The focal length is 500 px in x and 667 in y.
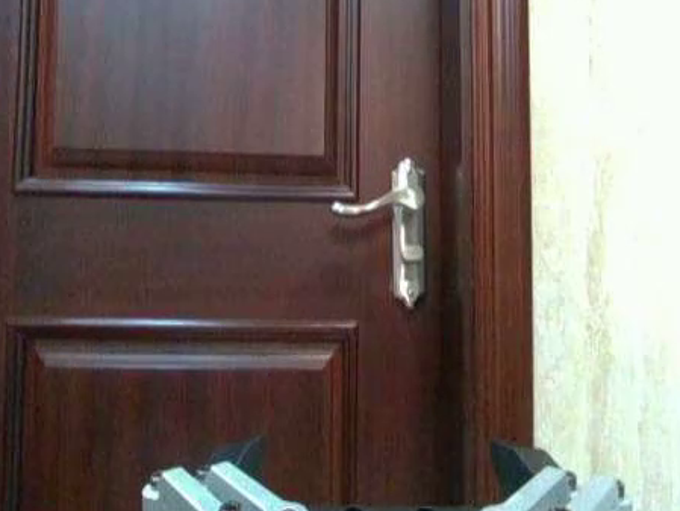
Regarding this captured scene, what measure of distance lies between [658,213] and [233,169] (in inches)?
20.77

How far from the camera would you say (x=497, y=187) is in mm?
556

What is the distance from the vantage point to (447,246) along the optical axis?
63.2cm

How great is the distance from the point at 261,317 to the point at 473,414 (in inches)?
11.07

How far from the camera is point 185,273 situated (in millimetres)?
647

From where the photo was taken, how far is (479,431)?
0.539m

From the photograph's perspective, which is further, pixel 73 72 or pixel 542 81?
pixel 73 72

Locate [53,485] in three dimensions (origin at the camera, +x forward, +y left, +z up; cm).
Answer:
(61.9, 36.1, -21.8)

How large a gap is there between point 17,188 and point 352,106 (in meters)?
0.441

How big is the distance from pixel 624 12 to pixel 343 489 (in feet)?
1.855

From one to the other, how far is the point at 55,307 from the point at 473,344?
52.3cm

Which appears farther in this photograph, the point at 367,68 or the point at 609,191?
the point at 367,68

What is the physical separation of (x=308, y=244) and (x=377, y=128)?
15.2 centimetres

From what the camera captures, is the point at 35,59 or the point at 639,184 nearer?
the point at 639,184

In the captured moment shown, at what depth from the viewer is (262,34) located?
680 millimetres

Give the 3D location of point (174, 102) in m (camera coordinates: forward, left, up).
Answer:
(0.667, 0.218, 0.152)

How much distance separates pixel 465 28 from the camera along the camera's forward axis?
601mm

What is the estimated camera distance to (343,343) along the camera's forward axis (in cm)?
64.6

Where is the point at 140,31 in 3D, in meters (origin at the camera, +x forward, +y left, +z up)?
(0.674, 0.266, 0.223)

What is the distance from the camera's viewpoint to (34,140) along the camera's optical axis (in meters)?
0.654

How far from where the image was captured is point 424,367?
2.113ft
